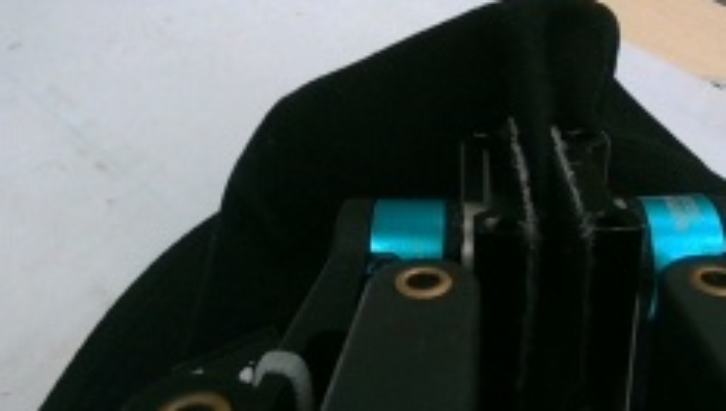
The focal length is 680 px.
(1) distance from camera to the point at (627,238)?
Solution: 7.5 centimeters
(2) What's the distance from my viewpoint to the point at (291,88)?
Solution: 31.3 centimeters
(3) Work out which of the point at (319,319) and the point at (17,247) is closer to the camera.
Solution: the point at (319,319)
